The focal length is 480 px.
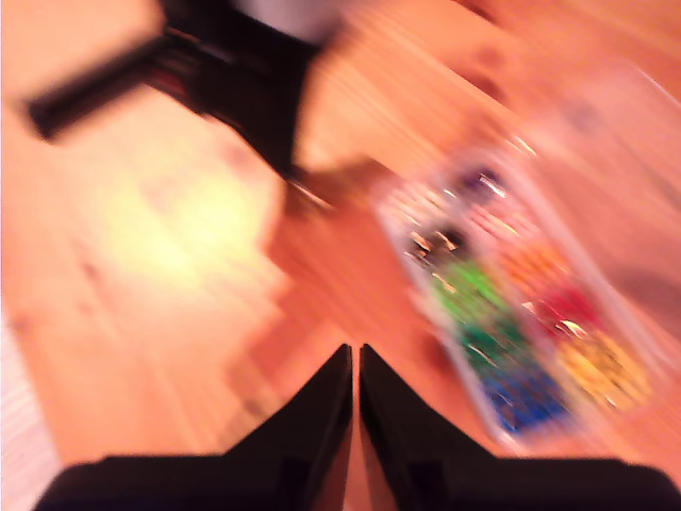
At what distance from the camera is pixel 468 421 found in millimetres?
187

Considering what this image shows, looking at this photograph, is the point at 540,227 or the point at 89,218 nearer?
the point at 540,227

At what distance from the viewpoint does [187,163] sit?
0.912ft

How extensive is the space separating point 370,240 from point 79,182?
0.176 m

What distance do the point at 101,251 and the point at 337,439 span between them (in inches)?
8.04

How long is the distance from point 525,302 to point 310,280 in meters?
0.096

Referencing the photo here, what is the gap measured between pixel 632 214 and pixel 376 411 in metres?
0.186

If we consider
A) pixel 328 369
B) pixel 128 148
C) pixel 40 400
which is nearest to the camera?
pixel 328 369

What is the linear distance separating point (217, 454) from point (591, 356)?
151mm

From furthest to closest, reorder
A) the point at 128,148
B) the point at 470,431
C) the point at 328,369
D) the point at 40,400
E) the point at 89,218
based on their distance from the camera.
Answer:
the point at 128,148, the point at 89,218, the point at 40,400, the point at 470,431, the point at 328,369

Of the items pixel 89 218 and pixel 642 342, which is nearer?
pixel 642 342

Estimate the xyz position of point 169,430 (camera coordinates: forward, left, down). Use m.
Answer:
(0.201, 0.074, 0.072)

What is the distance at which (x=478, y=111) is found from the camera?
0.269m

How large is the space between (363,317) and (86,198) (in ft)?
0.577

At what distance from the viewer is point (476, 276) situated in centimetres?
20.8

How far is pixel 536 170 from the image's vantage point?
243 millimetres

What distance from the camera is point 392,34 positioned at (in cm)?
31.3

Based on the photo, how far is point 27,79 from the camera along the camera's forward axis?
33.9 centimetres

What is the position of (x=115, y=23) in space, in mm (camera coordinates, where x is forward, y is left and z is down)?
(359, 173, -174)

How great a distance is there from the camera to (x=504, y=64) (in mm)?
285

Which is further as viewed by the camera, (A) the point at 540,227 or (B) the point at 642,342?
(A) the point at 540,227

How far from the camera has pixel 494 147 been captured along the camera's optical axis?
0.834 feet

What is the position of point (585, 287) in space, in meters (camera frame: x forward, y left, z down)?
(0.198, -0.097, 0.012)
